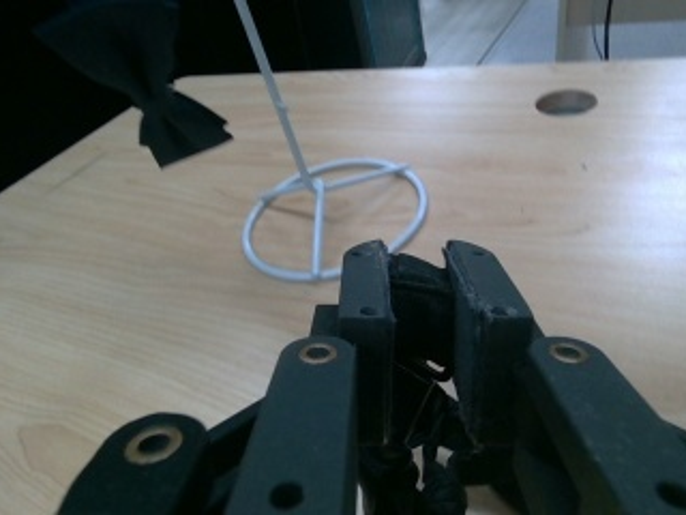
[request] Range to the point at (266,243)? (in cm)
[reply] 34.2cm
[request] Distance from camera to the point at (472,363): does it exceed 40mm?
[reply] Yes
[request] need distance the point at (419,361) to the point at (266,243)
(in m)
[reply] 0.252m
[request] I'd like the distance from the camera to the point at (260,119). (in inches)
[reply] 20.2in
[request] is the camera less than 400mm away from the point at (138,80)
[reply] Yes
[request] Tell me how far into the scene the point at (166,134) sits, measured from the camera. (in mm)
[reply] 257mm
